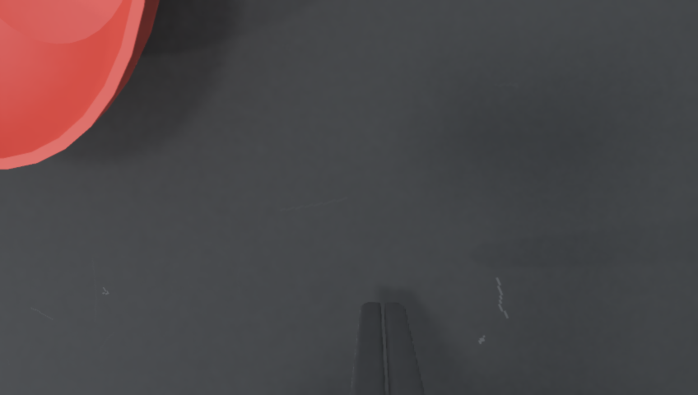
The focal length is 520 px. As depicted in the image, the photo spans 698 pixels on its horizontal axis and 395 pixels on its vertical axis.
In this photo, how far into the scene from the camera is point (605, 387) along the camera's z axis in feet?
0.489

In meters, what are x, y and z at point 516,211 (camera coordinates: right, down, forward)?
(0.045, 0.004, 0.139)

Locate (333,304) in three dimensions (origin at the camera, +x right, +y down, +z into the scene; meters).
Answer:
(-0.005, 0.035, 0.168)

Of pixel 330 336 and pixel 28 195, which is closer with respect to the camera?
pixel 330 336

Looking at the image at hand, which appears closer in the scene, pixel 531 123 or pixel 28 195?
pixel 531 123

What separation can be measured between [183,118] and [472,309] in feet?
0.348

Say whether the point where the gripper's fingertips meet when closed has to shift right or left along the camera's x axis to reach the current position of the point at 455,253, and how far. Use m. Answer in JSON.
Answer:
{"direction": "right", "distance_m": 0.021}

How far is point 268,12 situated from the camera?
0.464 feet

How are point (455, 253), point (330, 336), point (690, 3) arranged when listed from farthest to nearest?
point (330, 336) > point (455, 253) > point (690, 3)

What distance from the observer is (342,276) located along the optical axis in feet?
0.536

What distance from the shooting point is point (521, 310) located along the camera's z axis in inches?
5.86

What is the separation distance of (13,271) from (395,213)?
0.165 m

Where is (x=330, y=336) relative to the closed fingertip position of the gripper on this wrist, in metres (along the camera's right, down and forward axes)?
(-0.016, 0.016, 0.029)

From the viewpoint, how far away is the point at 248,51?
0.147 meters

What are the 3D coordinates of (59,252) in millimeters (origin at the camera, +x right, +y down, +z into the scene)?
(-112, 21, 199)

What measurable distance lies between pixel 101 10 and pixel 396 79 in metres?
0.090

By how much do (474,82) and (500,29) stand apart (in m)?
0.014

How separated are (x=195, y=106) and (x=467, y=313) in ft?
0.341

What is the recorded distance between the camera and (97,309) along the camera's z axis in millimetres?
204

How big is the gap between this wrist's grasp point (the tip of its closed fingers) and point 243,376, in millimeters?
77

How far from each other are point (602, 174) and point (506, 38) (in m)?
0.042

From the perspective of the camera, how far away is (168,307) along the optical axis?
192mm

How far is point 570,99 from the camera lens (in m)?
0.126

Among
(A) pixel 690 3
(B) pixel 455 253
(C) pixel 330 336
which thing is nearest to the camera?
(A) pixel 690 3

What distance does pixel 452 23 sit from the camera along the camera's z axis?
12.8 centimetres

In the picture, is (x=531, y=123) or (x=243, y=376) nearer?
(x=531, y=123)

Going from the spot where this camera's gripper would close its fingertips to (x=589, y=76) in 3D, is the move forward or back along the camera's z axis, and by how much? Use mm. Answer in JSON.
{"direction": "back", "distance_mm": 21}
